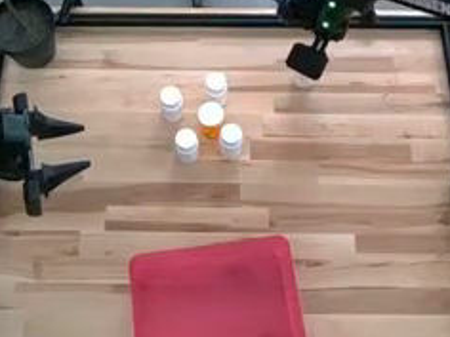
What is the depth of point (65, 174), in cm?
86.8
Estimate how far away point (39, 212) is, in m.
0.84
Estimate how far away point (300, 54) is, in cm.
97.5
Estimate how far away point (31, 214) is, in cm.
84.3
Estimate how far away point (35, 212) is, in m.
0.84
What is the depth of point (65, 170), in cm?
87.1
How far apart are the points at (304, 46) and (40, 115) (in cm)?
42.4
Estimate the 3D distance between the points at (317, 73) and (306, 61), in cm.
2.6
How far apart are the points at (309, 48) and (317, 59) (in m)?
0.02
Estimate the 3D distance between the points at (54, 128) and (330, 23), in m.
0.45
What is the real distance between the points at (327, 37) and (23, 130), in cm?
49.4
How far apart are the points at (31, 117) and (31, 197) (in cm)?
14.0
